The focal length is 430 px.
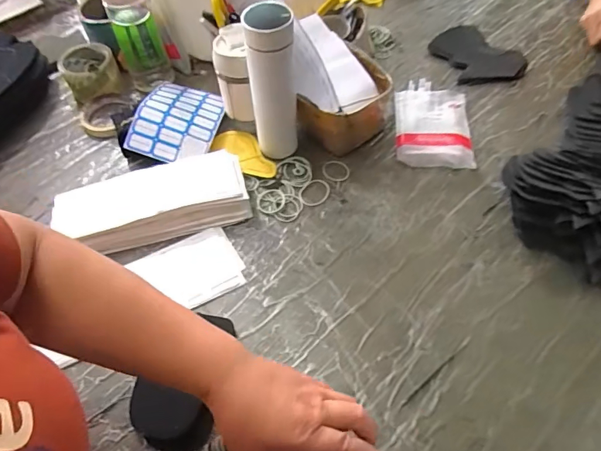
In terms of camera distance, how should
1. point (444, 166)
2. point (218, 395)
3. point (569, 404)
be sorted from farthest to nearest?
point (444, 166), point (569, 404), point (218, 395)

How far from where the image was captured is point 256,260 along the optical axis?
0.599 meters

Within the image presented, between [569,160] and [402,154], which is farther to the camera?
[402,154]

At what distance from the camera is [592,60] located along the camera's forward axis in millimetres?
775

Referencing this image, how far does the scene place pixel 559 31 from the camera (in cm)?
83.1

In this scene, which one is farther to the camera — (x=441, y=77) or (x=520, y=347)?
(x=441, y=77)

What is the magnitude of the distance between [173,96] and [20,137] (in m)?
0.274

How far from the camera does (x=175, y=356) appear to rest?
1.146 ft

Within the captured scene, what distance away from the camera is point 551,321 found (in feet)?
1.752

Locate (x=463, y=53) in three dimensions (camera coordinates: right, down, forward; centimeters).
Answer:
(30.7, -32.5, 80.8)

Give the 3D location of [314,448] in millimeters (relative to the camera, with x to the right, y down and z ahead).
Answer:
(12, 182, 350)

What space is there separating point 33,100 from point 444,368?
0.778 metres

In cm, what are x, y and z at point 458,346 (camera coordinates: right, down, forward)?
(19.3, 14.7, 52.3)

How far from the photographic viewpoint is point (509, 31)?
32.98 inches

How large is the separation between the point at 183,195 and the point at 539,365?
0.516 meters

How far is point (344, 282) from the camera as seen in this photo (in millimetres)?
579

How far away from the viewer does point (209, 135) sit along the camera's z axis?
0.688 metres

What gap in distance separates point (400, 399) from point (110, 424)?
32.8 centimetres

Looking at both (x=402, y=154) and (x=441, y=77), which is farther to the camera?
(x=441, y=77)

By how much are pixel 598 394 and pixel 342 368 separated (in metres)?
0.286

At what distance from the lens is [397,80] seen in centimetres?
79.7

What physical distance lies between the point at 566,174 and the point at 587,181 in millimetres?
26

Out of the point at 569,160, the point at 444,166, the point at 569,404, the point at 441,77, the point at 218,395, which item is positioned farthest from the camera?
the point at 441,77
